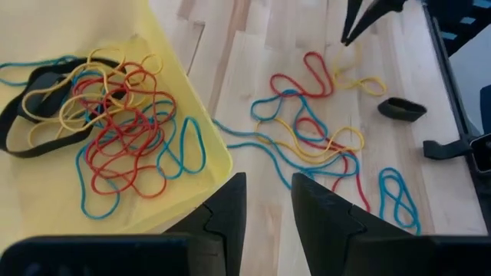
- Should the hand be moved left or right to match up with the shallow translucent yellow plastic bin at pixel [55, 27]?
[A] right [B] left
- [B]
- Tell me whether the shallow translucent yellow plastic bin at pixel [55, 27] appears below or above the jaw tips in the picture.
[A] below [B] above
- [B]
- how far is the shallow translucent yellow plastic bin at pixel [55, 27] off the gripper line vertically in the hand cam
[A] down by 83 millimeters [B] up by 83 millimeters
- [B]
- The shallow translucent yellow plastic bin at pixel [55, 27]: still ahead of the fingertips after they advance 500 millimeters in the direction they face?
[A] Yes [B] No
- [B]
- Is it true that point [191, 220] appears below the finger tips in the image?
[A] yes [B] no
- [A]
